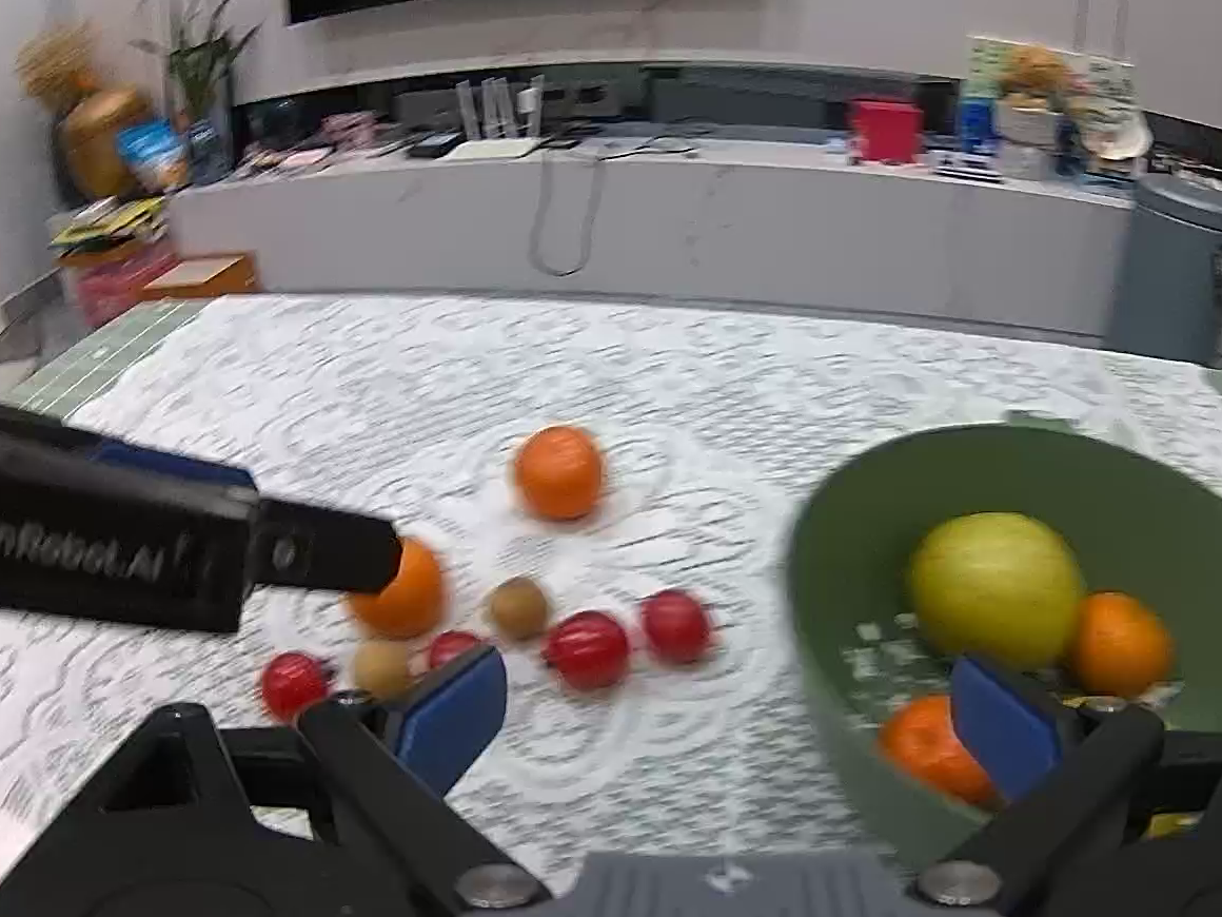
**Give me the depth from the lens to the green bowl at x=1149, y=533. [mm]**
295 millimeters

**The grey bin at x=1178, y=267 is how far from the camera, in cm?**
126.5 centimeters

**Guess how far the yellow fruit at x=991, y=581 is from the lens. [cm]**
27.6 centimeters

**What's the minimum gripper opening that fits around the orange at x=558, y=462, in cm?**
4.4 centimeters

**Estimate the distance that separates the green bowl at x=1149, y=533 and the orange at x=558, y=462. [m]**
0.268 meters

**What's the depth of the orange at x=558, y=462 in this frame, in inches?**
14.6 inches

